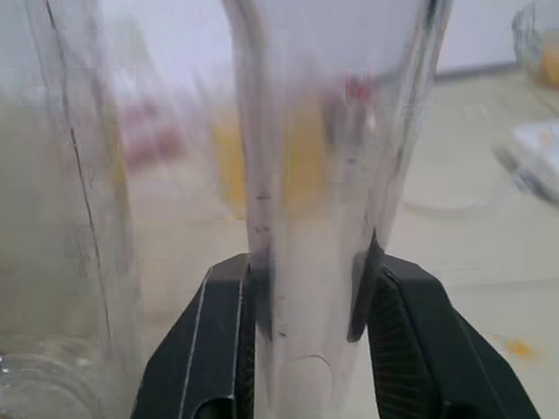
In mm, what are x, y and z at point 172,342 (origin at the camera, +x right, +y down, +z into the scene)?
(-15, 19, 65)

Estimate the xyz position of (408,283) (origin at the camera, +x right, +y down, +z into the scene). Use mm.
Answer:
(20, 12, 76)

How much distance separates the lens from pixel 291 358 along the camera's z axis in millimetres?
87

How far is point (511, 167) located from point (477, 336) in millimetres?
338

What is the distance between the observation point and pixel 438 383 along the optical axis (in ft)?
0.20

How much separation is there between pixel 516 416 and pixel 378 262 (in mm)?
30

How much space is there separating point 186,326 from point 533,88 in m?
0.54

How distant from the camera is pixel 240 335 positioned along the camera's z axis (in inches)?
2.60

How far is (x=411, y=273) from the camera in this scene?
79mm

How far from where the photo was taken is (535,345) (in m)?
0.22

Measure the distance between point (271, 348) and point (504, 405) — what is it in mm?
41

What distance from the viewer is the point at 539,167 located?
13.10 inches

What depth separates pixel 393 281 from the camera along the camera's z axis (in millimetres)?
77

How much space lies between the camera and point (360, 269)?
7.8cm

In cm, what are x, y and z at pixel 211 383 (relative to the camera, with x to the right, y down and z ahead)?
(-0.9, 2.3, 5.9)

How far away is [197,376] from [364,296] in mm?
34

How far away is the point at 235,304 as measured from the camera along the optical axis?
71mm
